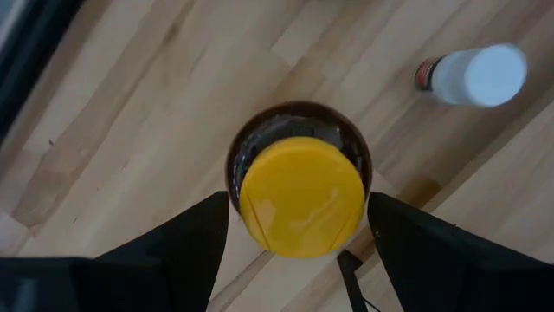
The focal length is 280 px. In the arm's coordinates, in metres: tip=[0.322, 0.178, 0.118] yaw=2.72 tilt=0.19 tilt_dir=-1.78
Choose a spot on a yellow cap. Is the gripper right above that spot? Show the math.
Yellow cap: at (301, 195)
Where the gripper would land: (304, 207)
Error right in the image ≈ -0.002 m
Error up in the image ≈ 0.008 m
Image right, in the arm's axes = (cos(yaw), sin(yaw)) = (cos(2.72), sin(2.72)) = (-0.912, 0.409)
Image up, in the arm's axes = (-sin(yaw), cos(yaw)) = (-0.409, -0.912)
Move = error right × image right + error up × image up = -0.002 × (-0.912, 0.409) + 0.008 × (-0.409, -0.912) = (-0.001, -0.008) m
Goal = tip + move = (0.322, 0.178) + (-0.001, -0.008) = (0.321, 0.170) m
Distance to move = √((-0.001)² + (-0.008)²) = 0.008 m
Lined up (within 0.02 m)? 0.008 < 0.02, so yes
